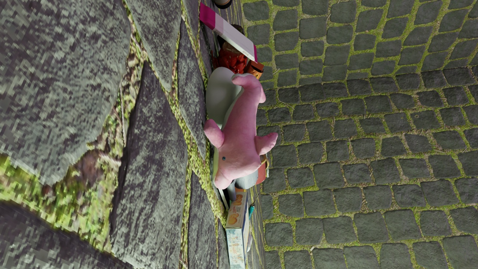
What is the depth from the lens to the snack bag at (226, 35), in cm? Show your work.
Opposite edges: (199, 10), (257, 55)
Real size across the view: about 18.3 cm
Size in pixels = sqrt((257 - 199)^2 + (55 - 10)^2) = 73 px
Focal length: about 340 px
Distance = focal length * real size / size in pixels = 340 * 18.3 / 73 = 85.2 cm
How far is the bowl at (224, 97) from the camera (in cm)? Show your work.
Opposite edges: (232, 71), (208, 118)
Real size across the view: about 12.4 cm
Size in pixels = sqrt((232 - 208)^2 + (118 - 71)^2) = 53 px
Distance = focal length * real size / size in pixels = 340 * 12.4 / 53 = 79.5 cm
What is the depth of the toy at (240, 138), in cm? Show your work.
Opposite edges: (232, 76), (251, 173)
Real size across the view: about 21.7 cm
Size in pixels = sqrt((251 - 232)^2 + (173 - 76)^2) = 99 px
Distance = focal length * real size / size in pixels = 340 * 21.7 / 99 = 74.5 cm
